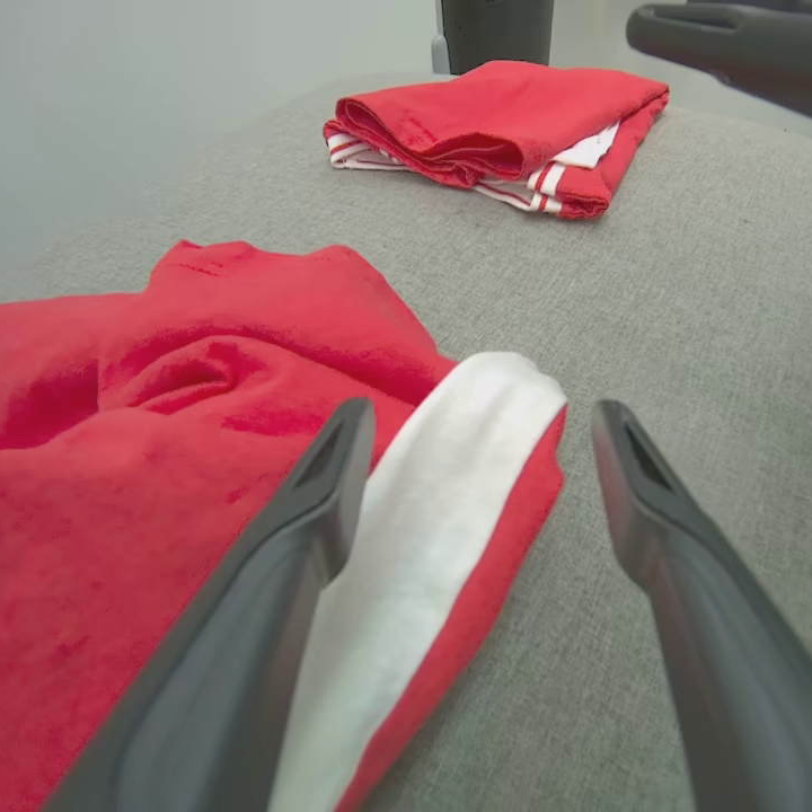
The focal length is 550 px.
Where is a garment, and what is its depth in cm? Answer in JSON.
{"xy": [539, 142], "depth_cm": 30.6}
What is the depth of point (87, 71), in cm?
56.2
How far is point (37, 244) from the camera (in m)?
0.315
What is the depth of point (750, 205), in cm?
32.5
